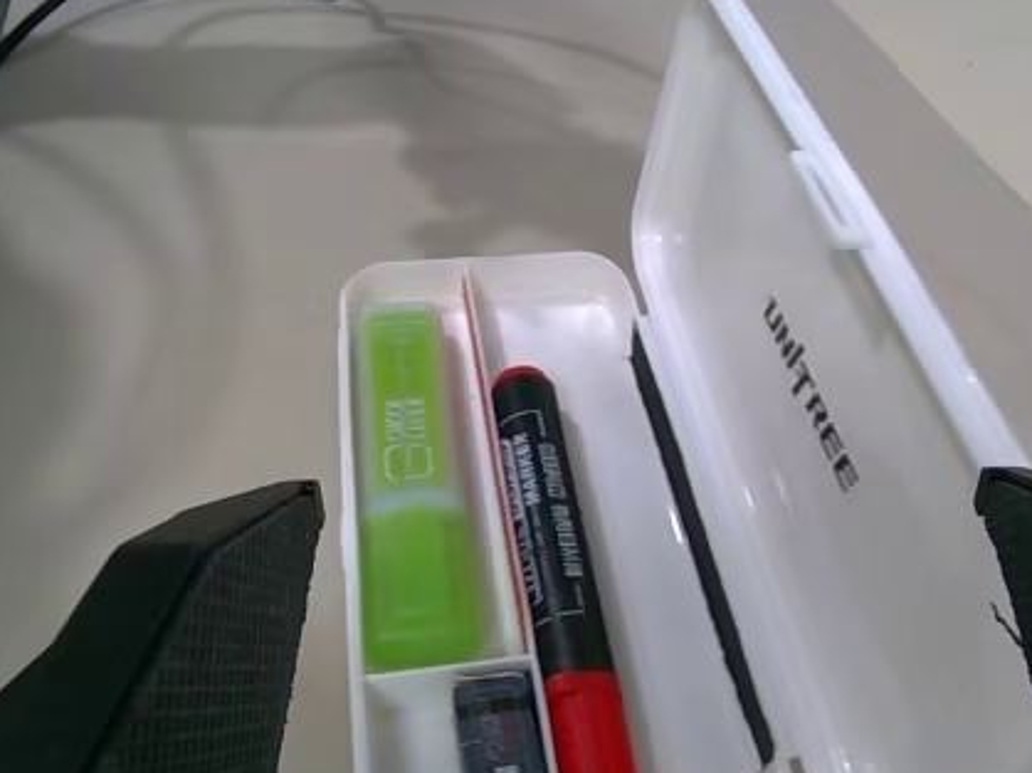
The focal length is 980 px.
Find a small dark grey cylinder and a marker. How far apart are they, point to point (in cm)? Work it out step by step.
Small dark grey cylinder: at (499, 761), depth ≈ 18.7 cm
Marker: at (559, 586), depth ≈ 21.4 cm
Offset across the image ≈ 3.2 cm
Depth offset = 21.4 - 18.7 = 2.7 cm
Total distance = sqrt(offset across the image^2 + depth offset^2) = sqrt(3.2^2 + 2.7^2) = 4.2 cm
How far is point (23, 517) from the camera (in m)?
0.235
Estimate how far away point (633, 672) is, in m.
0.217
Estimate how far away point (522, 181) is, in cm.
34.6
